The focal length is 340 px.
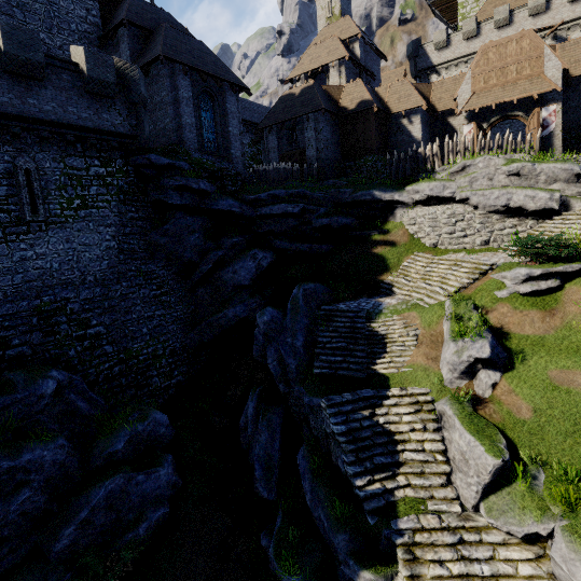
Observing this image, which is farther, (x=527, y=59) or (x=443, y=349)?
(x=527, y=59)

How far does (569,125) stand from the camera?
978 inches

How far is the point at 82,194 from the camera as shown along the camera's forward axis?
52.1 feet

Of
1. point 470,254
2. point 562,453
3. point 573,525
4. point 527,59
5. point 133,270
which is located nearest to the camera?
point 573,525

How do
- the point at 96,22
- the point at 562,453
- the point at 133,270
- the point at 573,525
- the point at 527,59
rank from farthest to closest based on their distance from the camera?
1. the point at 527,59
2. the point at 96,22
3. the point at 133,270
4. the point at 562,453
5. the point at 573,525

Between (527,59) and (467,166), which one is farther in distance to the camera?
(527,59)

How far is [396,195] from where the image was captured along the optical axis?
21.7 meters

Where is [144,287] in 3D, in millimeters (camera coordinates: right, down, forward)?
(-7700, -229, 18279)

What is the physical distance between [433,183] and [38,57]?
20536mm

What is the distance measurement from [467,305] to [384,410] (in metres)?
5.45

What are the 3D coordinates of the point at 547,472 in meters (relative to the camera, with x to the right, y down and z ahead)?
(7.11, 5.01, 9.90)

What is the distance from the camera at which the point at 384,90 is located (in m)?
30.2

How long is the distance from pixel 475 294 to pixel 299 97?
2238 centimetres

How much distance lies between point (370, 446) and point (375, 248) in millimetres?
13041

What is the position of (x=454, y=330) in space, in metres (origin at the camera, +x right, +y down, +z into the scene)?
(6.42, 1.52, 13.65)

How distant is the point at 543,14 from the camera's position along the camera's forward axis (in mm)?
32502

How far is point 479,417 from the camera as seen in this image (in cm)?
1140

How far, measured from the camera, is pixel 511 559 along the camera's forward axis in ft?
30.1

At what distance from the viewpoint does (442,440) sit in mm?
11960

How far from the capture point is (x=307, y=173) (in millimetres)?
28117

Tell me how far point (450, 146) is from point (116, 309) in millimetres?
22728

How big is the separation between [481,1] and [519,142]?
32.6 meters

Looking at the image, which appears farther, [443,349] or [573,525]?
[443,349]
